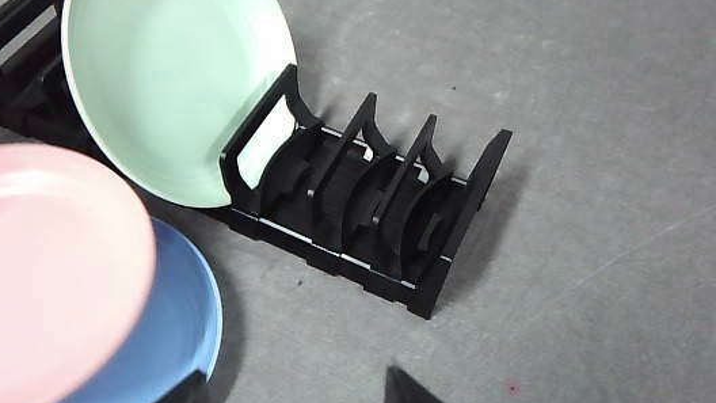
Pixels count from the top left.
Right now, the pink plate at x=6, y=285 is 29.5 centimetres from the gripper tips.
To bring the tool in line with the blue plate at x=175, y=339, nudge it left.
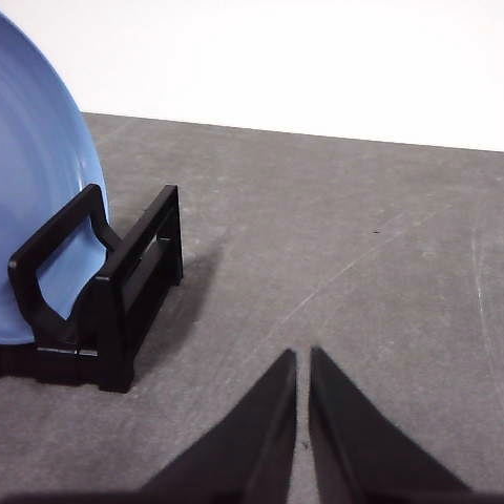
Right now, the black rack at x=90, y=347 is 19.1 centimetres from the gripper tips.
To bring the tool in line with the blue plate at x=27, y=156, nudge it left.
